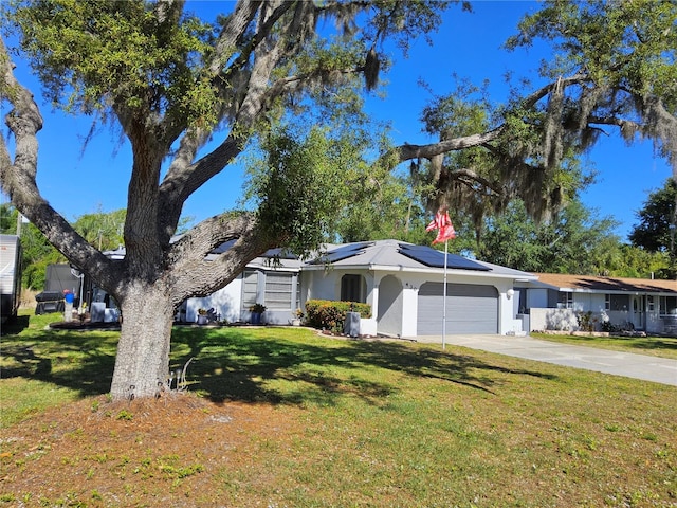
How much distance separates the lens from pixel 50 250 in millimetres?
37250

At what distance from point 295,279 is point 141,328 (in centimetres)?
1397

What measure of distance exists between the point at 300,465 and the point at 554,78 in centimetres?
786

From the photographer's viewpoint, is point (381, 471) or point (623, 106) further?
point (623, 106)

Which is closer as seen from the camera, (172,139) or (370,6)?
(172,139)

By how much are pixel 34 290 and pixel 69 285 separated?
698cm

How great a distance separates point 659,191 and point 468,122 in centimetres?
2045

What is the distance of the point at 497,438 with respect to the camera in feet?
18.1

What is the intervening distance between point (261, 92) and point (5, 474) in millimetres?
5526

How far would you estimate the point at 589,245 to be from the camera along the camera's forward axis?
1316 inches

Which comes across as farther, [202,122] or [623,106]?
[623,106]

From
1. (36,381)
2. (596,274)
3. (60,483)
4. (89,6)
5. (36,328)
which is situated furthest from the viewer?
(596,274)

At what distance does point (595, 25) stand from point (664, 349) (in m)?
13.4

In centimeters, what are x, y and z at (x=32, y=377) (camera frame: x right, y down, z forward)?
(-525, 211, 795)

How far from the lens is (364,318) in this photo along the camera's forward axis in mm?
16359

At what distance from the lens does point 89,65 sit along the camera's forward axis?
4.76m

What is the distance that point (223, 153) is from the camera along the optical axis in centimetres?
625

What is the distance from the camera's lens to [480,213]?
10773 mm

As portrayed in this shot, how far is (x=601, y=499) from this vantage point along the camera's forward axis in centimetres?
406

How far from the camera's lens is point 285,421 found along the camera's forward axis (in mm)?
5801

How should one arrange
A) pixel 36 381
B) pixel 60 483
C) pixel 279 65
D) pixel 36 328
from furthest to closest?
pixel 36 328 > pixel 279 65 > pixel 36 381 > pixel 60 483

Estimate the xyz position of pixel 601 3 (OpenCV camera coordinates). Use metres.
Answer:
(4.73, -4.50, 8.34)

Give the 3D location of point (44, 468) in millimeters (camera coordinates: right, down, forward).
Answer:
(-2636, 1924, 4160)
